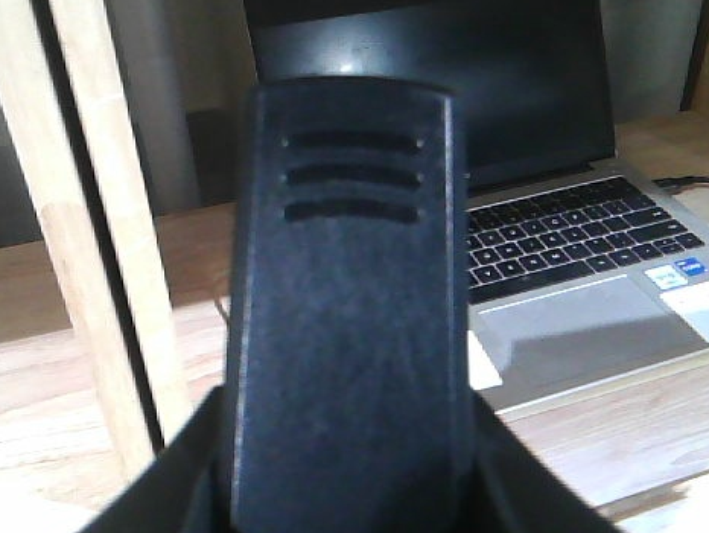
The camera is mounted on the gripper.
**Question:** Report the depth value at the point at 691,224.
Options: 1079 mm | 593 mm
**Answer:** 593 mm

**Question:** What is the distance between the camera and the point at 703,317?
Options: 1008 mm | 514 mm
**Answer:** 514 mm

**Question:** camera distance: the point at 428,186 less than the point at 615,229?
Options: Yes | No
**Answer:** Yes

**Question:** The point at 28,104 to the point at 615,229, how far?
Options: 456 mm | 49 mm | 103 mm | 217 mm
**Answer:** 456 mm

**Question:** Which is closer: the point at 28,104, the point at 270,174?
Options: the point at 28,104 | the point at 270,174
**Answer:** the point at 270,174

